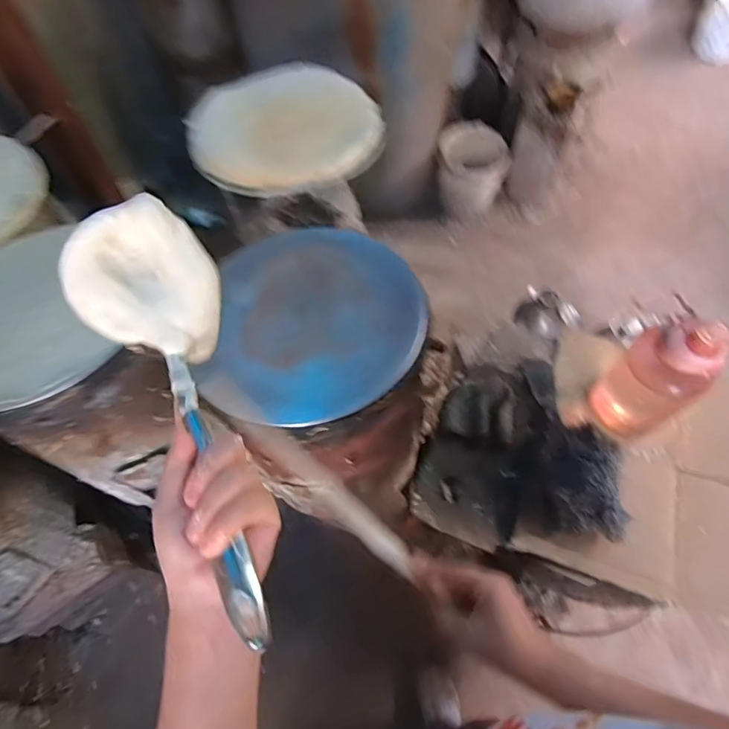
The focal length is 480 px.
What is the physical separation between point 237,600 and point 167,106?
238.0 cm

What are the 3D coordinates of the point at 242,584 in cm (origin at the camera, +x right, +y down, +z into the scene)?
(-7.3, 13.1, 28.7)

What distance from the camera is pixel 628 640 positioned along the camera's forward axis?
1.189 metres

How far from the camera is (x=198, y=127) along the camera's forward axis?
0.959m

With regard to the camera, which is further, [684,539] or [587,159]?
[587,159]

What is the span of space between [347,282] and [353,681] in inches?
42.50

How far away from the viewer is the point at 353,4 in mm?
1490

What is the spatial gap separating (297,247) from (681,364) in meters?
0.580

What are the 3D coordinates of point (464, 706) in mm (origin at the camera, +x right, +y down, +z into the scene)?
(239, 817, 1153)

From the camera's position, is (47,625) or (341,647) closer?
(47,625)

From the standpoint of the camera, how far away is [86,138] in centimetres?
156.1

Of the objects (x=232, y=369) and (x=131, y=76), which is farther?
(x=131, y=76)

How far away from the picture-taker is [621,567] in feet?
2.050

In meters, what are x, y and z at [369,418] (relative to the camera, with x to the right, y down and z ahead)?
(0.007, 0.077, 0.689)

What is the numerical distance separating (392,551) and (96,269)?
37.1 cm

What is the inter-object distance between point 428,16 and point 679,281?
1.234 m

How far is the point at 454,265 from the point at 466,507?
143.5 centimetres

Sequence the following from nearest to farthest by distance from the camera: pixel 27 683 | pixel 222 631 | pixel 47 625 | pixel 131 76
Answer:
pixel 222 631, pixel 47 625, pixel 27 683, pixel 131 76

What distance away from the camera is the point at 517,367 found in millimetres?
804

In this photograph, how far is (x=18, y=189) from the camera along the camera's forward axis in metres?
0.944

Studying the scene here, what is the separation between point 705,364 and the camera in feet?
1.863

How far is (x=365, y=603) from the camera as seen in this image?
1.313 m

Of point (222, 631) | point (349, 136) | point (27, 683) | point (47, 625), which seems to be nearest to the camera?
point (222, 631)
